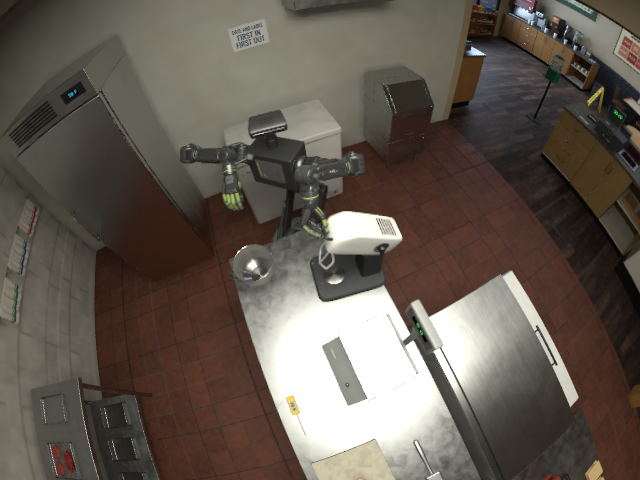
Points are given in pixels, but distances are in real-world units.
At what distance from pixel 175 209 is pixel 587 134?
4.300 meters

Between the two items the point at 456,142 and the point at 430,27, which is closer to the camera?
the point at 430,27

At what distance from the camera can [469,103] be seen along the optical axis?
11.742 feet

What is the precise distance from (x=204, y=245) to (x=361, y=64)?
2.241 metres

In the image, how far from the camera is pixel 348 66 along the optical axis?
7.502 feet

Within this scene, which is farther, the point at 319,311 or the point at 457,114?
the point at 457,114

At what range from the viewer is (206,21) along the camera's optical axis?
58.88 inches

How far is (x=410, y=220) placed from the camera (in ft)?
8.444

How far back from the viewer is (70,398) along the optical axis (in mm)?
1060

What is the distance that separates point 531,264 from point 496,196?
33.74 inches

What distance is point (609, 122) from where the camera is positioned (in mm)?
1803

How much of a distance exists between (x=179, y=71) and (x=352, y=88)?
1649mm

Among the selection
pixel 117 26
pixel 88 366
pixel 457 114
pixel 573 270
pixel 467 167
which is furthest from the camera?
pixel 457 114

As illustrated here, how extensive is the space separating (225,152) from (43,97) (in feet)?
3.736

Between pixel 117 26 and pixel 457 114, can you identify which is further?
pixel 457 114

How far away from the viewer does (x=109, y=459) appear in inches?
52.79

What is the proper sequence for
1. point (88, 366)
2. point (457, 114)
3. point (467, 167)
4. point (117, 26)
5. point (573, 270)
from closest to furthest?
point (117, 26) → point (88, 366) → point (573, 270) → point (467, 167) → point (457, 114)

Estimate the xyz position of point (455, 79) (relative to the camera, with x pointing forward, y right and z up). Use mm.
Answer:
(2802, 1691, 2003)

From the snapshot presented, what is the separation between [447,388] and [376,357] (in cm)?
36.1

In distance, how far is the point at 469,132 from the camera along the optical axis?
3.207 metres

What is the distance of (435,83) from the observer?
9.110 feet

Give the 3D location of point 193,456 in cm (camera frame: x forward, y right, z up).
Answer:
(161.7, -102.3, -175.1)

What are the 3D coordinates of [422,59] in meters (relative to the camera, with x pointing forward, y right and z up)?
(2.441, 1.108, 1.951)
